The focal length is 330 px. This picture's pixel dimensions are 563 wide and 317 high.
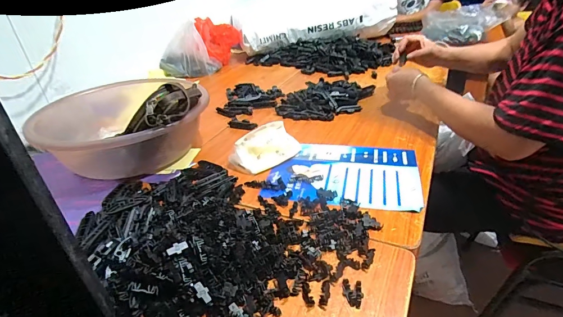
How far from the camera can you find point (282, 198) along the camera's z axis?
22.77 inches

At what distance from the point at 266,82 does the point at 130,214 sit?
756mm

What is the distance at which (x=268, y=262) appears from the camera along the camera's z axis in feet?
1.480

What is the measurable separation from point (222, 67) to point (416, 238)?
107.3cm

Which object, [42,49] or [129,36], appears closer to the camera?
[42,49]

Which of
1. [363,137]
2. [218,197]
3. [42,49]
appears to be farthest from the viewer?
[42,49]

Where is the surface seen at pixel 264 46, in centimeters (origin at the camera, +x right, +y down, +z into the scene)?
(-7.1, -46.1, 135.9)

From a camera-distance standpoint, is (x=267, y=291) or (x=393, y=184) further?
(x=393, y=184)

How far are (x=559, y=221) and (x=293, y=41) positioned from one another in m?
1.086

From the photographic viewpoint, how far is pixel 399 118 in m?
0.840

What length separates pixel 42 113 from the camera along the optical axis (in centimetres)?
69.4

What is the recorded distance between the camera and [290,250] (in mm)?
470

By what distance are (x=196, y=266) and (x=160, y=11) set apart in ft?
5.843

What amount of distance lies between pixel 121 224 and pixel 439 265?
0.872 meters

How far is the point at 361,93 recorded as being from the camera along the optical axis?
0.961 metres

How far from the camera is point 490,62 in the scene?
90.0 cm

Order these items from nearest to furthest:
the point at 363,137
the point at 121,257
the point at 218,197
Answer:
1. the point at 121,257
2. the point at 218,197
3. the point at 363,137

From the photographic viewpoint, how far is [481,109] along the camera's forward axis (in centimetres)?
63.0

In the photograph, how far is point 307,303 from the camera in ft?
1.354

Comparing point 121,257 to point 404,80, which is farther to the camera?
point 404,80

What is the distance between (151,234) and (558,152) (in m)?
0.709

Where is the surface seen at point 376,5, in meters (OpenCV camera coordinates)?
(0.416, -0.670, 1.451)

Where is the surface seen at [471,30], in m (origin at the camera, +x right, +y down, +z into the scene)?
(0.771, -0.521, 1.339)
